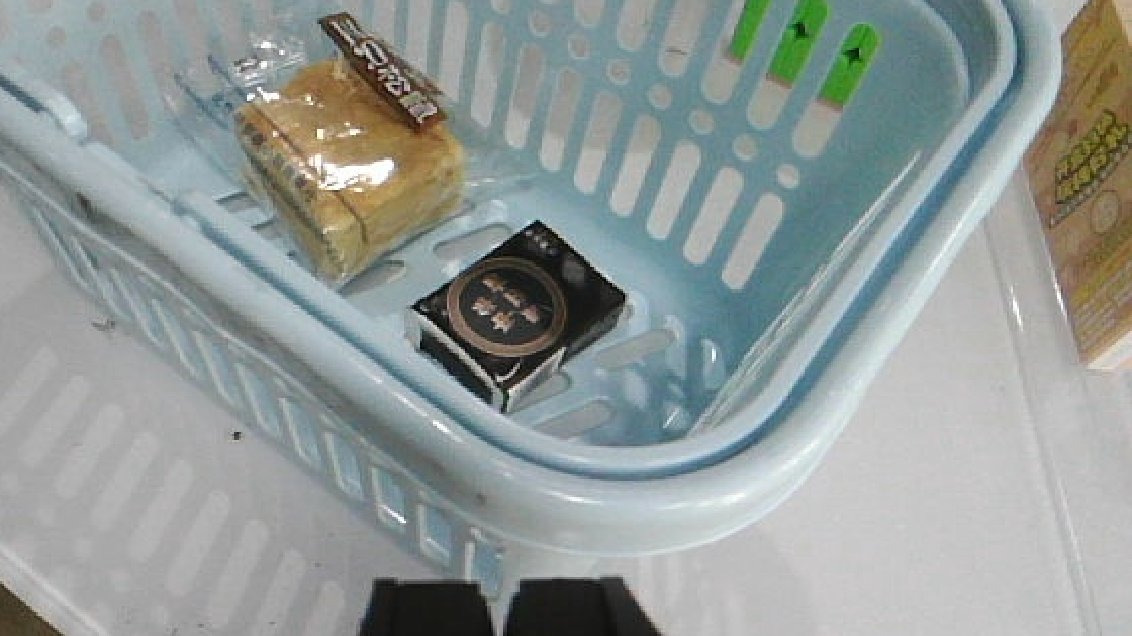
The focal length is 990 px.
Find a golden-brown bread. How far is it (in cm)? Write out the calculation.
Pixel: (354, 180)
Endpoints: (299, 73), (402, 238)
Apparent size = sqrt((402 - 299)**2 + (238 - 73)**2) = 195 px
Actual size ~ 8.1 cm
Distance = focal length * actual size / apparent size = 990 * 8.1 / 195 = 41.1 cm
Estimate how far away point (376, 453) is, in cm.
21.3
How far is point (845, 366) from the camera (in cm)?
21.0
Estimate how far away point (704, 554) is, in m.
0.39
